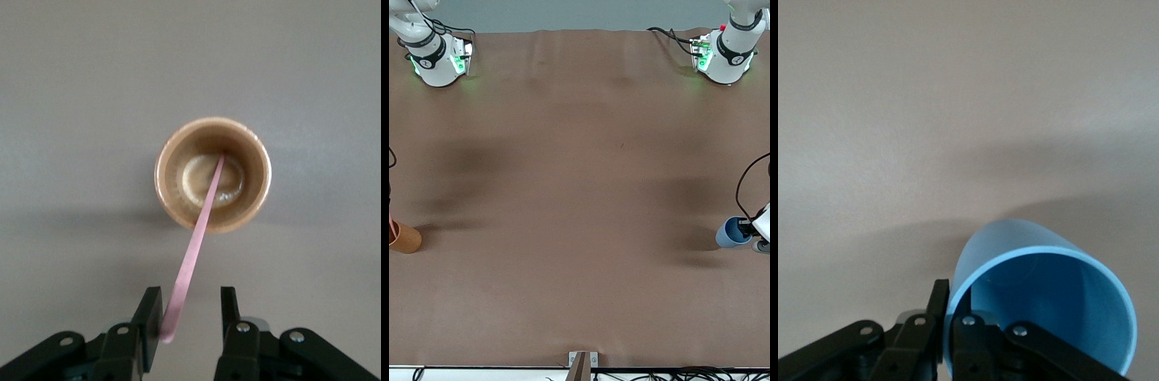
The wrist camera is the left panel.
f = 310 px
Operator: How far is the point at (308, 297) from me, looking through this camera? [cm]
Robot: 33 cm.
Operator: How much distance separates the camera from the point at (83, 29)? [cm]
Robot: 34 cm.
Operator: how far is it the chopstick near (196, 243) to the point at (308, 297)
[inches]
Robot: 8 in.
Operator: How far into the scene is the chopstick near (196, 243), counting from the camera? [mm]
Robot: 183 mm.
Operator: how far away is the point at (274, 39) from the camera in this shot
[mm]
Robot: 326 mm.
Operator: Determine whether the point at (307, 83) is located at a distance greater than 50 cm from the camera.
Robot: No.
